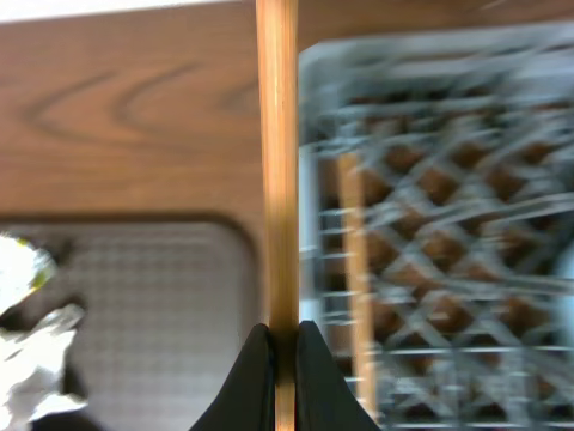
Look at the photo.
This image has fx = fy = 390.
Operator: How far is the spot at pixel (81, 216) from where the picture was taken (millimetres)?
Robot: 355
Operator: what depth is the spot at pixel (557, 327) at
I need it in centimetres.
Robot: 29.9
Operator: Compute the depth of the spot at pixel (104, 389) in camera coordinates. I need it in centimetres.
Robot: 33.4
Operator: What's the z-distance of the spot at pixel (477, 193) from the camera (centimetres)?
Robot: 32.4
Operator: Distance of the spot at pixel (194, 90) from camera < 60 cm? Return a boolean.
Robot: True
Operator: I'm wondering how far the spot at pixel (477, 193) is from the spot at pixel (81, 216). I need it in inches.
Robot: 13.8
